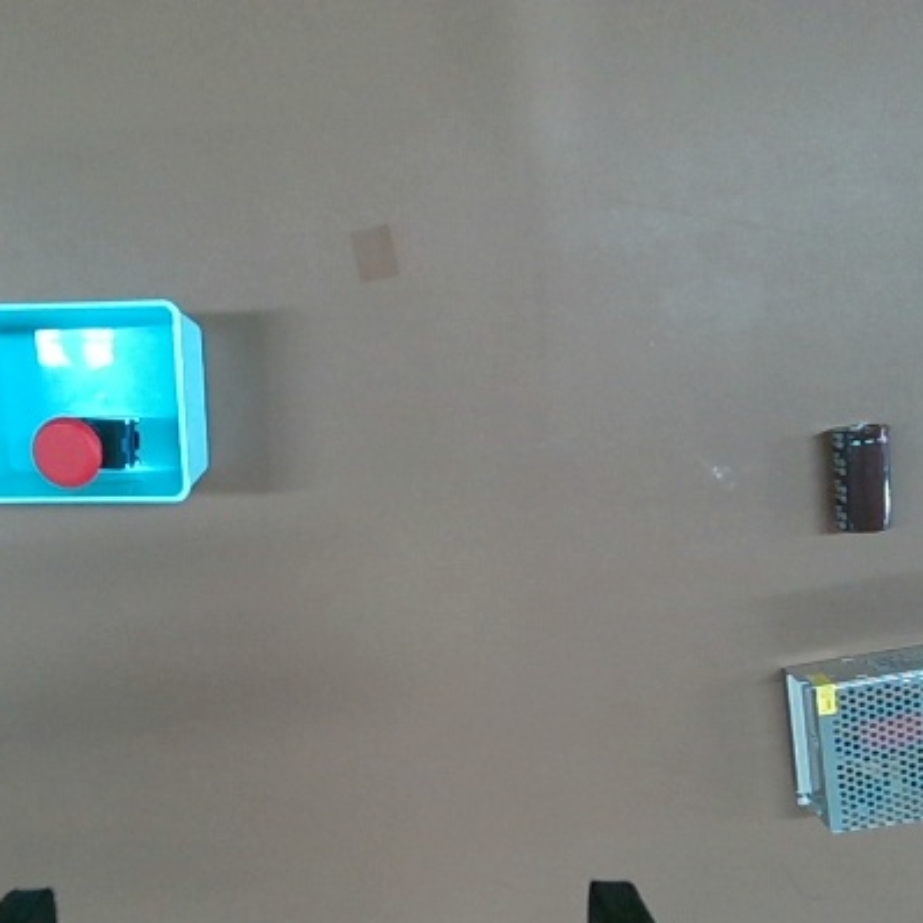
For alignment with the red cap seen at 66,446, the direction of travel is left.
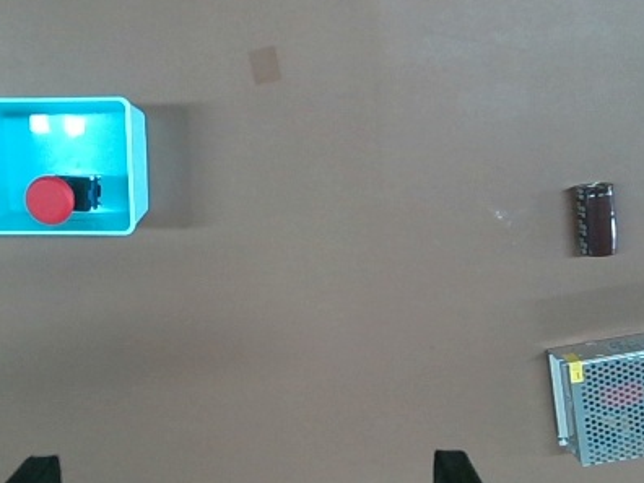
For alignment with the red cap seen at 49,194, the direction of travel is left.
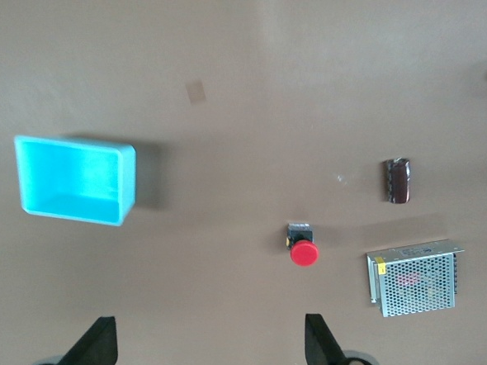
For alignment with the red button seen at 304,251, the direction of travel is right.
